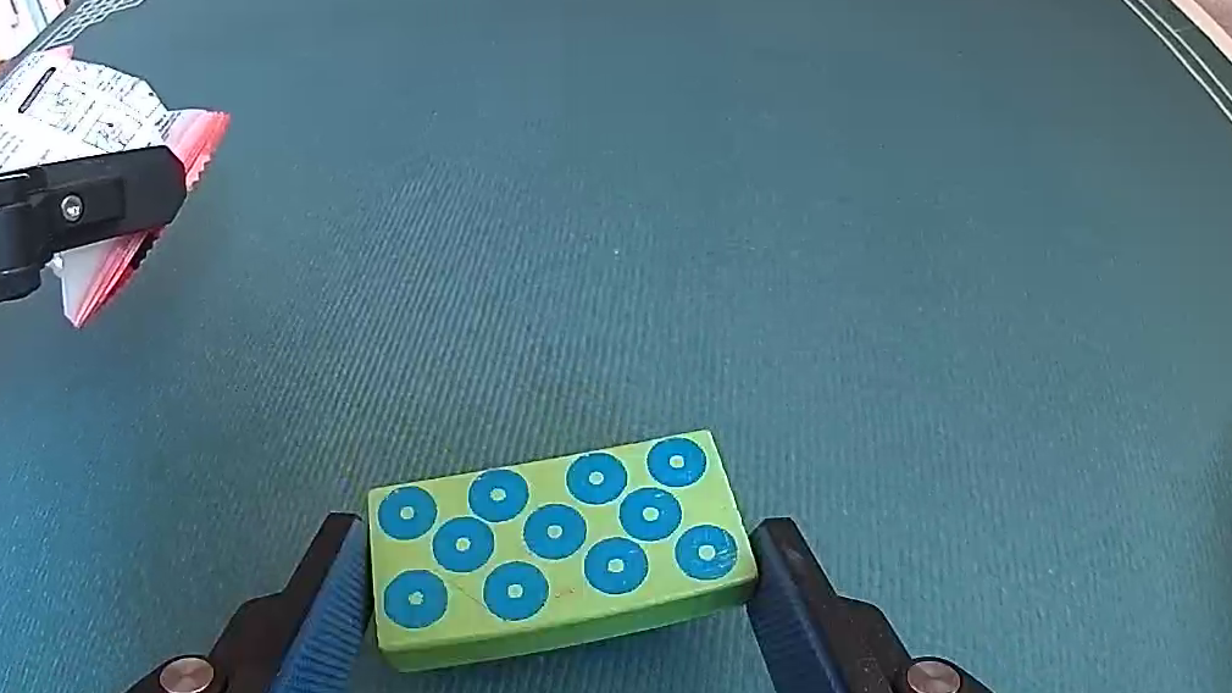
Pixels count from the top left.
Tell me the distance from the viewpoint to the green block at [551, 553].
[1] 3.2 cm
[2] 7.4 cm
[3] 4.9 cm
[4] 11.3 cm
4
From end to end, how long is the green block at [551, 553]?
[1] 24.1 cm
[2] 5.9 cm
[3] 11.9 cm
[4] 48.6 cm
2
